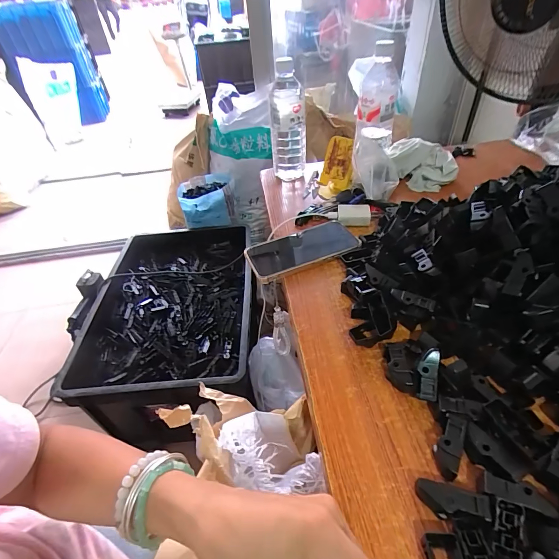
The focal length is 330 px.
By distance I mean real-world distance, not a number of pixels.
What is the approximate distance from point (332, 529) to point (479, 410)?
0.609 feet

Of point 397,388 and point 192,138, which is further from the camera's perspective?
point 192,138

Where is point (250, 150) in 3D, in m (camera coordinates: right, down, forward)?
(-0.102, -0.452, 1.144)

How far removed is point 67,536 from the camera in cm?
31.1

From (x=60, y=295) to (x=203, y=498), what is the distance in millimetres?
1756

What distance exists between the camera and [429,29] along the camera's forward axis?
1225 mm

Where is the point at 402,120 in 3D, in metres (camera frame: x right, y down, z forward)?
(0.382, -0.492, 1.016)

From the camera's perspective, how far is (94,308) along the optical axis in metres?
0.888

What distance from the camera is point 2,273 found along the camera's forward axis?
155.7cm

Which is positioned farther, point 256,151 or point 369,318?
point 256,151

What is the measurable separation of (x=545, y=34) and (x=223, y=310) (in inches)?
36.17

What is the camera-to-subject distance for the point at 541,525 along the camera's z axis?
23.4 centimetres

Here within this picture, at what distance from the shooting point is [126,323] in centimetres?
87.5

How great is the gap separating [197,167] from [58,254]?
2.594 ft

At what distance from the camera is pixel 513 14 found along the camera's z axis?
0.573 metres

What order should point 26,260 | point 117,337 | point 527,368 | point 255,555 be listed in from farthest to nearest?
1. point 26,260
2. point 117,337
3. point 527,368
4. point 255,555

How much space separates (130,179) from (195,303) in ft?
5.967

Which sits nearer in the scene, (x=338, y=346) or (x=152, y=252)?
(x=338, y=346)

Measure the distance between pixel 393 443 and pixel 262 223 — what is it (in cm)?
105.2

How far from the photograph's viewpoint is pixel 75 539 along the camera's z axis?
31.5 centimetres

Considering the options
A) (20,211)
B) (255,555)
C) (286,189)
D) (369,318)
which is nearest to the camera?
(255,555)

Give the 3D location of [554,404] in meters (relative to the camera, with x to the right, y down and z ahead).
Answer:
(0.256, 0.116, 0.304)

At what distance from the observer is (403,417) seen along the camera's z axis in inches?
12.15
